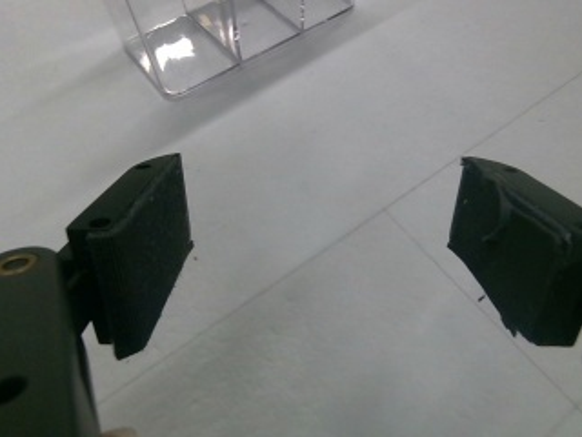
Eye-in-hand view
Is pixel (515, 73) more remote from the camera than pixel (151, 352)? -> Yes.
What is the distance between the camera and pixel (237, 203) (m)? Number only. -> 0.167
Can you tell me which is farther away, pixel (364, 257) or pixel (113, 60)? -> pixel (113, 60)
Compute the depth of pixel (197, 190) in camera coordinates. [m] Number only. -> 0.170
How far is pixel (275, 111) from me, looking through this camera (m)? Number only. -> 0.192
